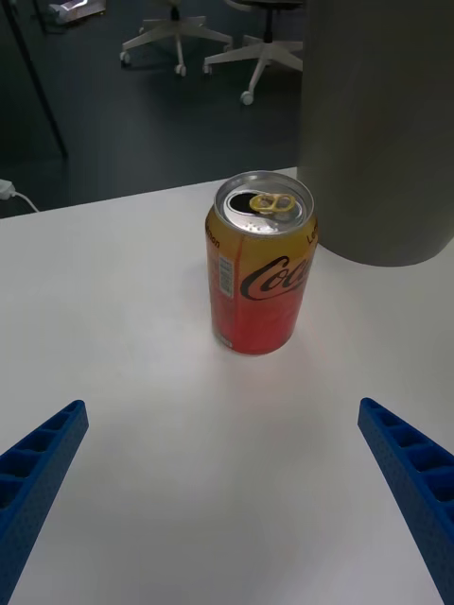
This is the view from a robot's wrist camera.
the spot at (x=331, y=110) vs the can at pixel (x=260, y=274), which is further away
The spot at (x=331, y=110).
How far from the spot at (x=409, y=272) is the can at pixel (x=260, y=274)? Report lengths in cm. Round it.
20cm.
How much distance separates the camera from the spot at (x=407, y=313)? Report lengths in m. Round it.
0.31m.
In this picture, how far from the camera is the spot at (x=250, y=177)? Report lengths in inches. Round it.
8in.
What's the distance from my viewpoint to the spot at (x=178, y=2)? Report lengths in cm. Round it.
206cm.
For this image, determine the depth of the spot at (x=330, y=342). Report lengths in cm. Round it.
29cm.
